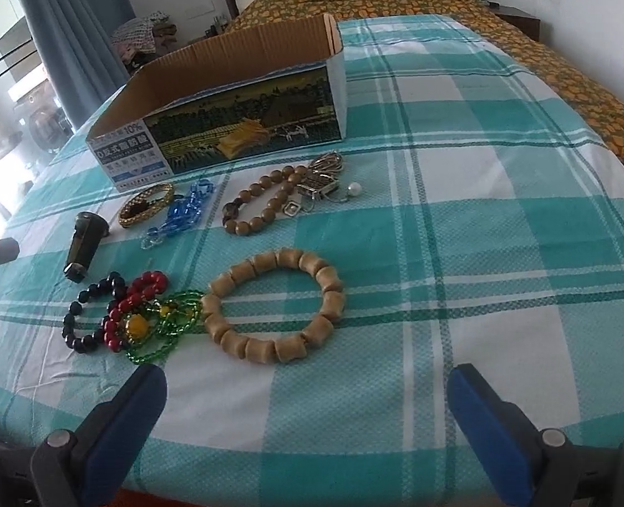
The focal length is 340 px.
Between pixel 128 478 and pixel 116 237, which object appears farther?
pixel 116 237

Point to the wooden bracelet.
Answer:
[275, 305]

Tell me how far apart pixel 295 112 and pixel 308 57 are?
19.0 cm

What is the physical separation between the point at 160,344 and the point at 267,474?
0.371 feet

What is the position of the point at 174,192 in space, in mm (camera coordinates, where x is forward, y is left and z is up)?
(310, 133, 60)

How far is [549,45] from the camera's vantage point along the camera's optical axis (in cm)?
174.5

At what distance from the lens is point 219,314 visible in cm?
20.6

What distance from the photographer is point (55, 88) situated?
1.298 m

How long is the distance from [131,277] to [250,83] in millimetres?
194

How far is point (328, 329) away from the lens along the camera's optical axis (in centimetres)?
18.6

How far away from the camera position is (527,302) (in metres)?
0.175

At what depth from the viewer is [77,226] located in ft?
0.909

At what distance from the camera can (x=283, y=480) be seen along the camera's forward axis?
0.470 ft

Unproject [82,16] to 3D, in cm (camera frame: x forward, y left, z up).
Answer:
(123.0, 126.8, 135.0)

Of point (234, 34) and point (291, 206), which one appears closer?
point (291, 206)

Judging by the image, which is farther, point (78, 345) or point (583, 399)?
point (78, 345)

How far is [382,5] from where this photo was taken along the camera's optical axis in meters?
1.626

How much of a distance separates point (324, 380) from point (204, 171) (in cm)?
25.0
